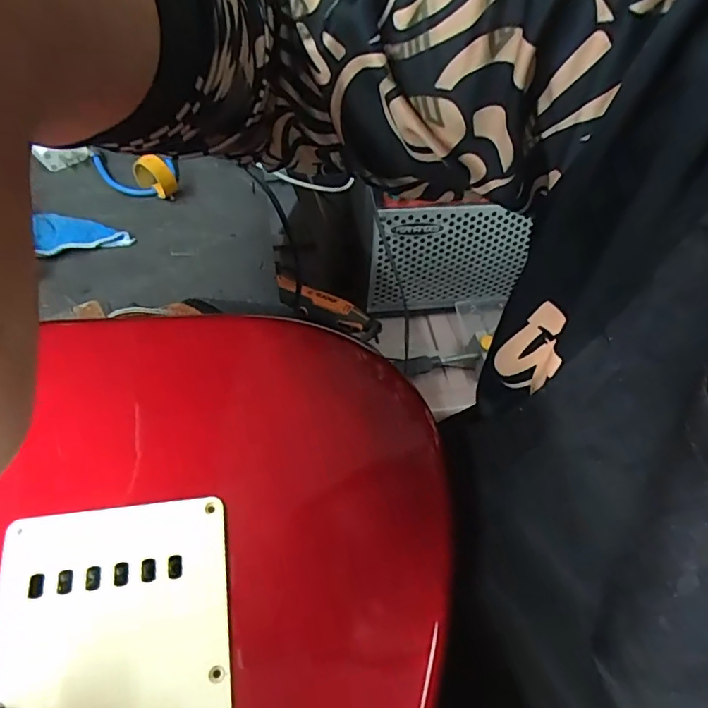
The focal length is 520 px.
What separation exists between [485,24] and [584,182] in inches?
2.97

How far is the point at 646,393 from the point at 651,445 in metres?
0.025

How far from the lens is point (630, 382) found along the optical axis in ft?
0.744

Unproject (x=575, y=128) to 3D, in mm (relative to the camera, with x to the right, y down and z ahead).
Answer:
(90, -92, 213)

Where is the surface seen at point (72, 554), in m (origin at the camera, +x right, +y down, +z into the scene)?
(-0.119, 0.085, 0.216)

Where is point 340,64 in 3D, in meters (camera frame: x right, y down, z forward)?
(-0.006, -0.134, 0.241)

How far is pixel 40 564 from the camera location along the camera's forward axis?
0.699 feet

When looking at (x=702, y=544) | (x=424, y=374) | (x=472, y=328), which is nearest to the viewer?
(x=702, y=544)

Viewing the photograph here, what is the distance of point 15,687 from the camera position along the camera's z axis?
0.629 ft

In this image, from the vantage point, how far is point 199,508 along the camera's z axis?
23.3cm

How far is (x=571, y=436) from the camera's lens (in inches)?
10.21

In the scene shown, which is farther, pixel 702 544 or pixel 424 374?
pixel 424 374

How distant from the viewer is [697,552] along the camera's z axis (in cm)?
14.8

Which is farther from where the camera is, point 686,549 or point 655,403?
point 655,403

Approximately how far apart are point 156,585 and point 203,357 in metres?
0.125

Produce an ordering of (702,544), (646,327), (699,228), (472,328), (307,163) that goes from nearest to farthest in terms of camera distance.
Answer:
(702,544) < (699,228) < (646,327) < (307,163) < (472,328)

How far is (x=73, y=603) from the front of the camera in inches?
8.18

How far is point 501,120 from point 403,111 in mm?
45

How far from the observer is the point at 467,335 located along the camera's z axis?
917 millimetres

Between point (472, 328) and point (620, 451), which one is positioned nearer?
point (620, 451)

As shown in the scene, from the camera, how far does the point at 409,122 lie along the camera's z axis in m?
0.245

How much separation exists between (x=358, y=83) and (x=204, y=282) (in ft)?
0.742
